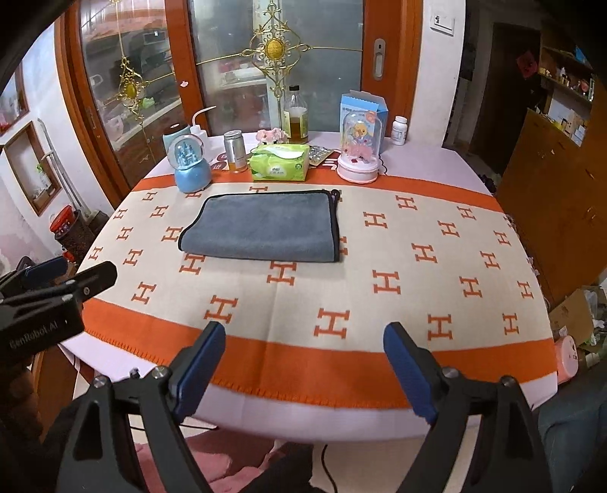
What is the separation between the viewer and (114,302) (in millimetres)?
348

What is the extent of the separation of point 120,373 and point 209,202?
0.405 metres

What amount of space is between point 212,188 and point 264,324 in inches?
15.81

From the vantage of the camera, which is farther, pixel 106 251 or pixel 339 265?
pixel 106 251

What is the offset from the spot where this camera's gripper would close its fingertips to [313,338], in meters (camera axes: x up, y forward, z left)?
(-0.074, 0.187, -0.012)

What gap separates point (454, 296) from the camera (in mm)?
343

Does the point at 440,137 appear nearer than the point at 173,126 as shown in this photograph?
No

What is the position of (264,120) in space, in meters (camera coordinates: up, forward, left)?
(0.560, 0.797, 0.159)

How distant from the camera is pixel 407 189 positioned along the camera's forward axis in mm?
529

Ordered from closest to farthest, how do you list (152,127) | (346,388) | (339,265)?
(346,388) < (339,265) < (152,127)

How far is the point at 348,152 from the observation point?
0.508 m

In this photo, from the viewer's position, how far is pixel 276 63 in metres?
0.589

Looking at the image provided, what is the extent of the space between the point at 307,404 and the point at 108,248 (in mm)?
584

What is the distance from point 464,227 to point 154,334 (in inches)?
26.38

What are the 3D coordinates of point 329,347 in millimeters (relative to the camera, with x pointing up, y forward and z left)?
(-121, 307, -35)

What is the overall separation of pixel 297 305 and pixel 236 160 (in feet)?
1.424

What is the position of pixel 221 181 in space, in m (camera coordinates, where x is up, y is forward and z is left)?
(0.214, 0.570, 0.223)

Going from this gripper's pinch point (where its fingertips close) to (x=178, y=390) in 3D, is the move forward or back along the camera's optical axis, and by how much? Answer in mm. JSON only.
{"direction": "back", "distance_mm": 60}

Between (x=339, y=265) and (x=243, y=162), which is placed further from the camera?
(x=243, y=162)

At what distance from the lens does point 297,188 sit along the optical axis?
0.529 metres

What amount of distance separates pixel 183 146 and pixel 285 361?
530 millimetres

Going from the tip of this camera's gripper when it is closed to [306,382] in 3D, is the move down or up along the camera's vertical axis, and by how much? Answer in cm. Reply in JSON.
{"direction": "down", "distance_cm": 12.4}

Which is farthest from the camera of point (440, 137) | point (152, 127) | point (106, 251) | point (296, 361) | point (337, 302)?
point (152, 127)

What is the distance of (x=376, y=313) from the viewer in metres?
0.336

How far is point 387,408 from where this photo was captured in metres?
0.248

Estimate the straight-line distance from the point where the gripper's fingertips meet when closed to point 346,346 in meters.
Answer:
0.205

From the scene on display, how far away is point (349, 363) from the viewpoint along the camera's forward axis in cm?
29.1
